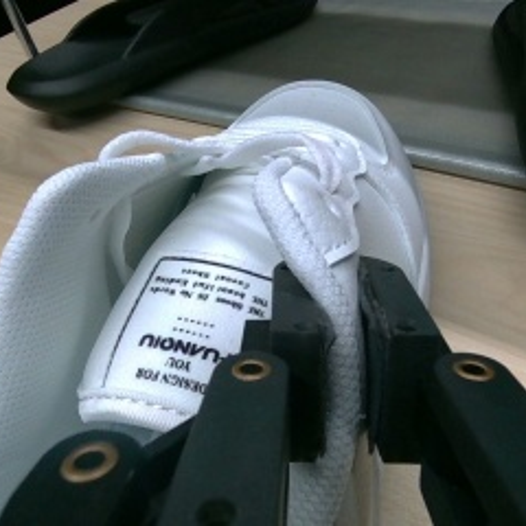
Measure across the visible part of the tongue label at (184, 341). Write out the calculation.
Real size ~ 3.1 cm
Edge pixels: (154, 399), (225, 266)
Size in the image = sqrt((225 - 154)**2 + (399 - 266)**2) = 151 px
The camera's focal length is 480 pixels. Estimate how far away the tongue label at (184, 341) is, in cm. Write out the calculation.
Depth = focal length * real size / size in the image = 480 * 3.1 / 151 = 9.9 cm
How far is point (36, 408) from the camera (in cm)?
8.9
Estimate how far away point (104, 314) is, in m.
0.107
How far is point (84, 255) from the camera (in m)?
0.097
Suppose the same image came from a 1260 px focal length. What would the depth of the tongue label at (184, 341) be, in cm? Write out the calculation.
Depth = focal length * real size / size in the image = 1260 * 3.1 / 151 = 25.9 cm
